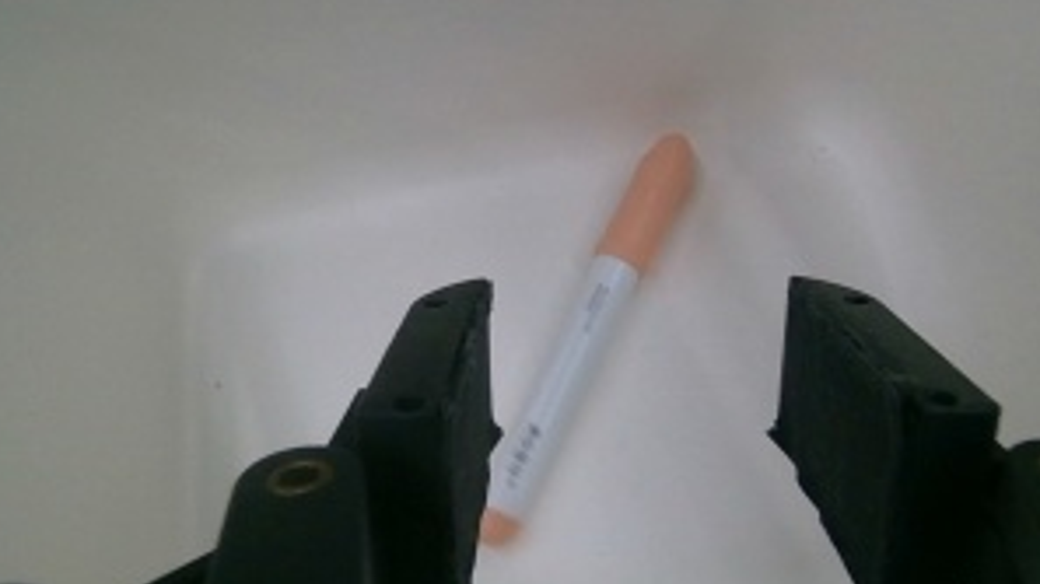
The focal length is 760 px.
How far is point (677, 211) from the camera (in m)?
0.249
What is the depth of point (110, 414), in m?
0.212
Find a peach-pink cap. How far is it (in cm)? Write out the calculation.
Location: (660, 187)
Opposite edges: (623, 255), (685, 138)
Size in pixels = √((685 − 623)² + (255 − 138)²) = 132 px
Actual size ≈ 4.3 cm
Distance = focal length × actual size ÷ size in pixels = 760 × 4.3 ÷ 132 = 24.8 cm
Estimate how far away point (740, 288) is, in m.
0.241
